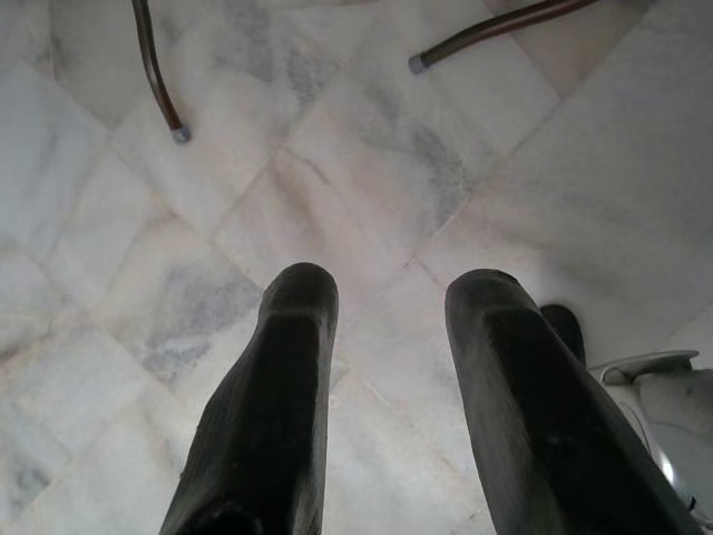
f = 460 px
How far off is point (603, 288) from whoever took this picture? Round it.
22 inches
From the camera, how far is point (26, 151)? Round it.
31 inches
At what distance from the camera does point (556, 104) appear? Round it.
23 inches
Using depth, how far is point (556, 104) from point (50, 83)? Round it.
32 inches
Is point (50, 83) at a shallower depth than point (530, 44)?
no
